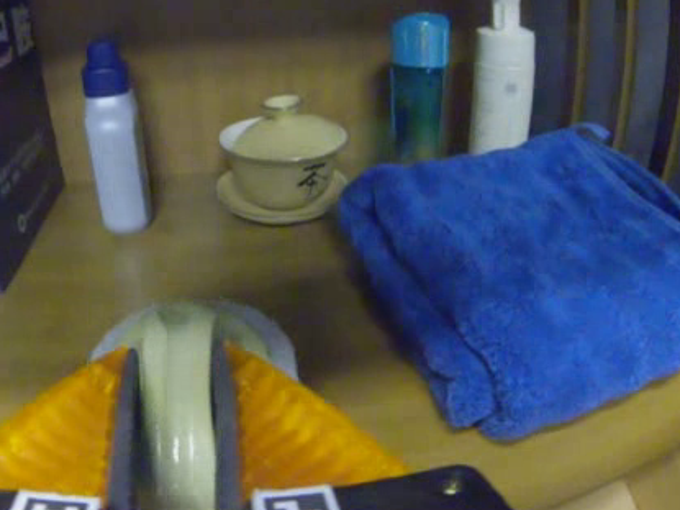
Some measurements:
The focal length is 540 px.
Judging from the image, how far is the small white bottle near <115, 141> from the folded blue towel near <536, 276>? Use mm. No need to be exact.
242
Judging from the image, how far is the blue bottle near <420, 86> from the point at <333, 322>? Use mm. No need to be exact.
179
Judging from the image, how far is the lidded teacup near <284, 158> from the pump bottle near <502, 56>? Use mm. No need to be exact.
174
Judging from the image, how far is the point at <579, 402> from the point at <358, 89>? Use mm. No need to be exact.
321
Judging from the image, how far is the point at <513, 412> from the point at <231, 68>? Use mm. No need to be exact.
331
